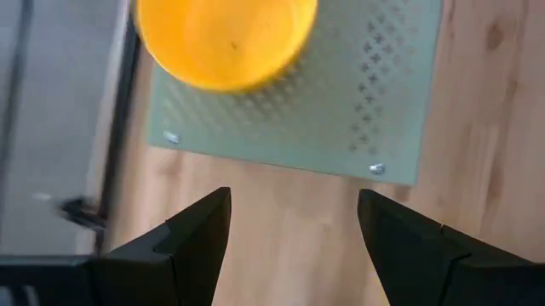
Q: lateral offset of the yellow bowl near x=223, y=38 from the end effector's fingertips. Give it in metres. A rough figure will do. 0.05 to the left
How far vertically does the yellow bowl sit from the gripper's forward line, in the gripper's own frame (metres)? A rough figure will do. 0.07 up
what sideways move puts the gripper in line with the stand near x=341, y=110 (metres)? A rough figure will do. 0.05 to the right
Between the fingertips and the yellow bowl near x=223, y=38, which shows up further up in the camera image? the yellow bowl near x=223, y=38
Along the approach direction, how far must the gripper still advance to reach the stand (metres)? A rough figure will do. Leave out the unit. 0.13
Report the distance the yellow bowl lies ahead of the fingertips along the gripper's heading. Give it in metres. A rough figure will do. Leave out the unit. 0.13
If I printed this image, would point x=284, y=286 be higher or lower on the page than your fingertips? lower
